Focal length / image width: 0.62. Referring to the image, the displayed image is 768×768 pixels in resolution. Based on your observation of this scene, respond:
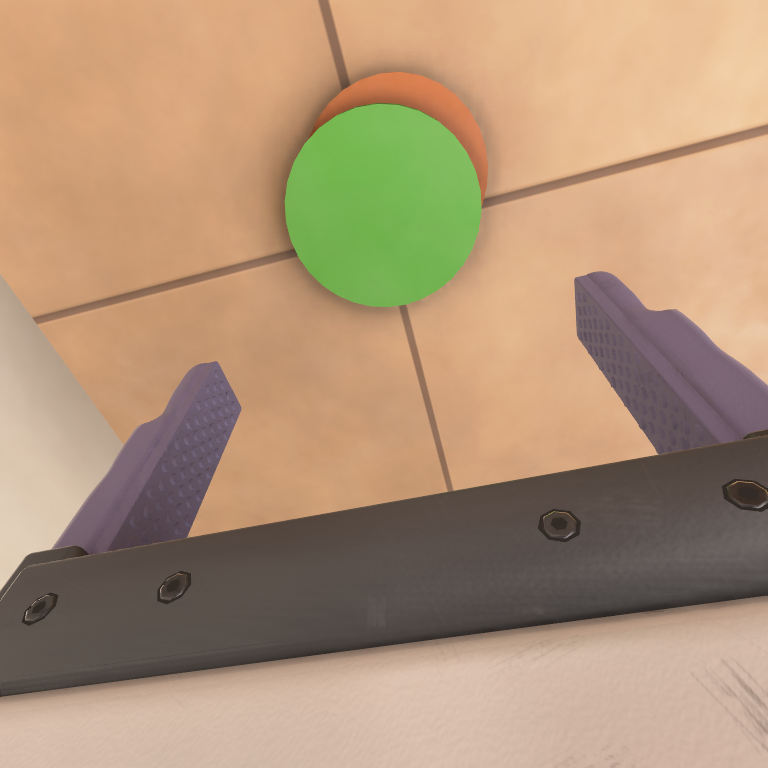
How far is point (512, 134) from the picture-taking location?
23.8 centimetres

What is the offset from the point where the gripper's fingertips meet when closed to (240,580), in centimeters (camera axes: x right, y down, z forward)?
(-2.2, 3.7, -8.9)

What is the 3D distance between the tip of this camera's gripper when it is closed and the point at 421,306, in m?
0.142

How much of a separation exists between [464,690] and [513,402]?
0.292 m

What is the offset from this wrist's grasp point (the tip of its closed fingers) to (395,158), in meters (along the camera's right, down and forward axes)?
(0.002, -0.093, 0.071)

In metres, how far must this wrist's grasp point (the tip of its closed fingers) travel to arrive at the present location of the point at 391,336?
0.148

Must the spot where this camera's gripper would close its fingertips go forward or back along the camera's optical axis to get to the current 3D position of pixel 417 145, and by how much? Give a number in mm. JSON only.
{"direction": "forward", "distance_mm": 68}

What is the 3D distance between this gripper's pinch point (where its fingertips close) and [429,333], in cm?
14.9

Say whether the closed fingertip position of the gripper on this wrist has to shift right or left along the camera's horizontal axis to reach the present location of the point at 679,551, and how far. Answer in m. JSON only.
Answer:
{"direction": "right", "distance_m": 0.028}

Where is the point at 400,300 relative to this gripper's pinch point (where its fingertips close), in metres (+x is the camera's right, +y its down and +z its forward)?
(0.006, -0.034, 0.109)

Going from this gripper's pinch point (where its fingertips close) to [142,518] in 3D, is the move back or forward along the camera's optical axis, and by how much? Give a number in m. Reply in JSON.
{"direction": "back", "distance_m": 0.046}

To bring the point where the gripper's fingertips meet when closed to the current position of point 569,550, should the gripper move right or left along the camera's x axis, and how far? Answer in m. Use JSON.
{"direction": "right", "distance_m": 0.018}

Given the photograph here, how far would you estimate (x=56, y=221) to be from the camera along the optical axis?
0.863 ft

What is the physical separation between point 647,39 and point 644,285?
0.395ft

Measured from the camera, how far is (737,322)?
11.49 inches

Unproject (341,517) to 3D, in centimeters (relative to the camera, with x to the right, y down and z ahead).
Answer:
(-0.6, 1.9, 6.7)

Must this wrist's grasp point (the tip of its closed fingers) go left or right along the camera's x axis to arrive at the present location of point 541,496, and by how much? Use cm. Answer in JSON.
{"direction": "right", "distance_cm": 1.7}

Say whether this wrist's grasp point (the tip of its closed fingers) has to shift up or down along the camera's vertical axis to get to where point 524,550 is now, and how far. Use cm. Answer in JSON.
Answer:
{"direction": "down", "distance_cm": 3.0}

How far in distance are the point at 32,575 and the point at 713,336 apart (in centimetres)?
34.5

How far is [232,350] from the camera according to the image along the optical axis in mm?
306
